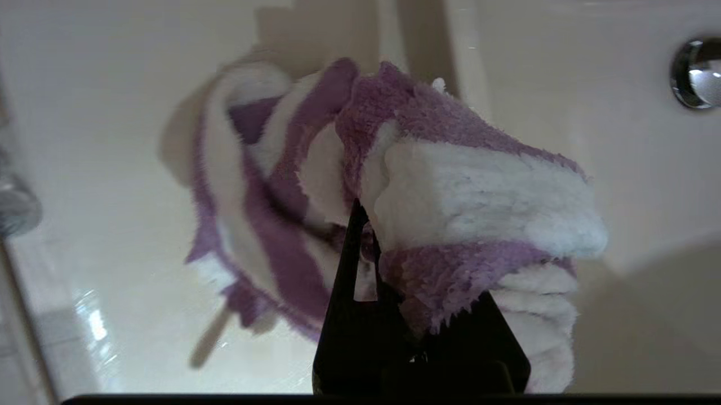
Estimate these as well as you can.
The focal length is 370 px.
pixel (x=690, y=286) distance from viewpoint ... 34 centimeters.
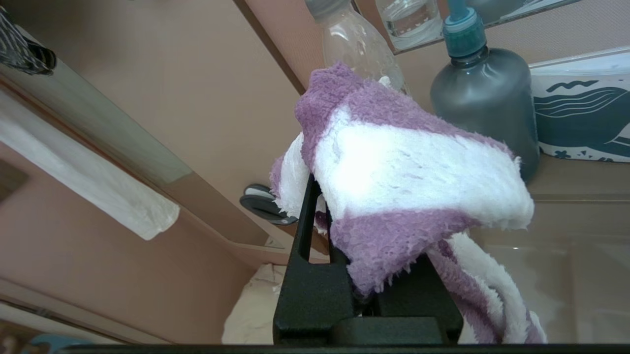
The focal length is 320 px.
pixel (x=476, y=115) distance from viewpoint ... 24 centimeters.
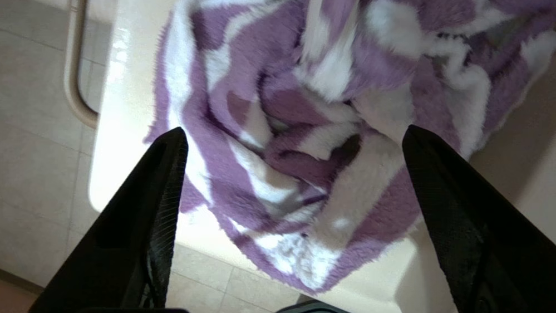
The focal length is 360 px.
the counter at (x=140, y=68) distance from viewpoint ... 21 centimeters.
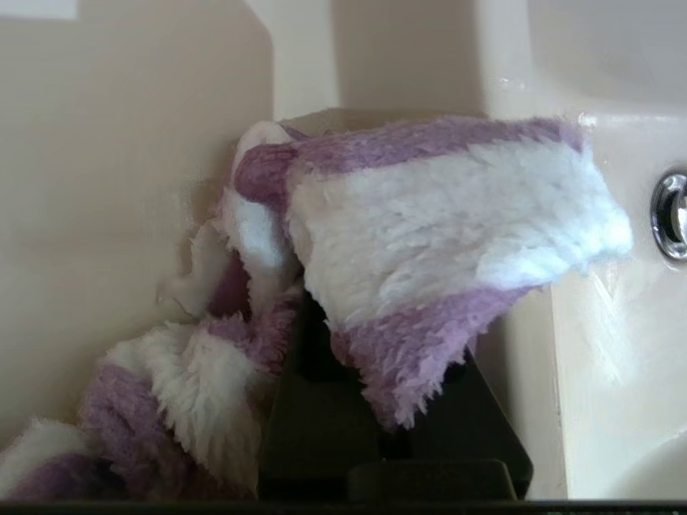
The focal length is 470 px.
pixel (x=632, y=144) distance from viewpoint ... 31 centimeters.
